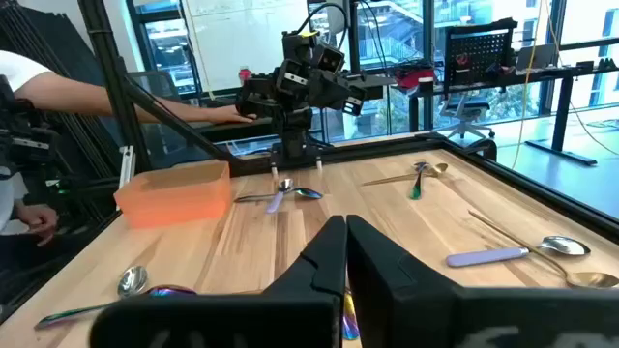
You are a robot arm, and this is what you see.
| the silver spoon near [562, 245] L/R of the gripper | right |
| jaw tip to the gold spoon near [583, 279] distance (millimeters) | 354 |
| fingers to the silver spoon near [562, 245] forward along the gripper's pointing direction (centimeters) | 22 |
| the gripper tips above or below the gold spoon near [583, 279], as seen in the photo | above |
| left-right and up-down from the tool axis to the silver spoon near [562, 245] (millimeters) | 280 to the right and 150 down |
